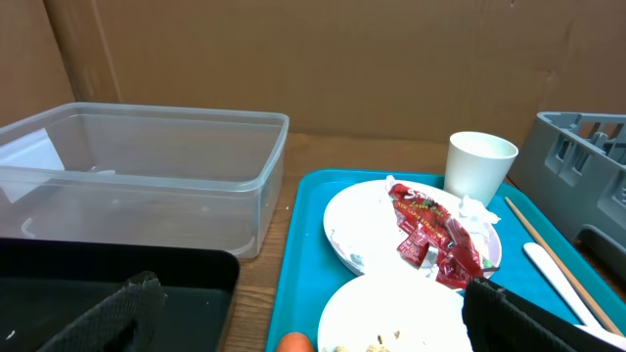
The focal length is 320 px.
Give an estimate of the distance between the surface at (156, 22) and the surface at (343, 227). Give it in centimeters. 47.9 cm
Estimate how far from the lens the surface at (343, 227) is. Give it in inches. 14.2 in
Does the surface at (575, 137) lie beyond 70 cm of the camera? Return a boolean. false
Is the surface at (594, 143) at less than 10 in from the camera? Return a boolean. false
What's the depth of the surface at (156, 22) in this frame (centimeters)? 54.1 cm
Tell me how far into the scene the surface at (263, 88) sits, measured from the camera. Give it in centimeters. 57.9 cm
